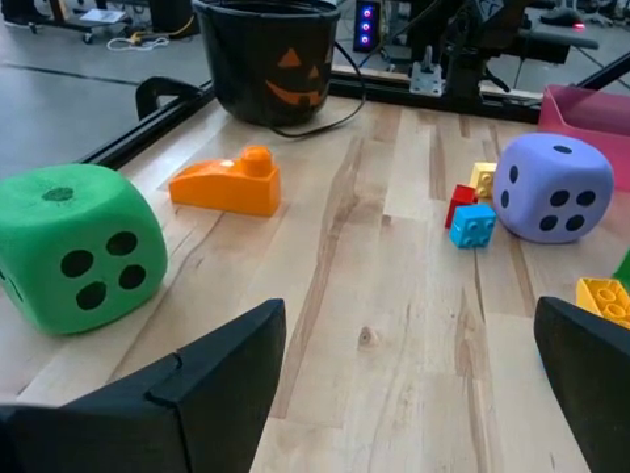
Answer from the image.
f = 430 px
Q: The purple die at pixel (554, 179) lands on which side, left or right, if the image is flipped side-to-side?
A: left
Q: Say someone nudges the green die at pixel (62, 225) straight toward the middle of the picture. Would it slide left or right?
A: right
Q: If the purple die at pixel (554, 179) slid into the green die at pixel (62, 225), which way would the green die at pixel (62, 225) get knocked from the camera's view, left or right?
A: left
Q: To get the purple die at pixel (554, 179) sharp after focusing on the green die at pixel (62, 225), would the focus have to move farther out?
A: yes
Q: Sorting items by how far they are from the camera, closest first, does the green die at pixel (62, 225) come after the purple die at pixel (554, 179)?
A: no
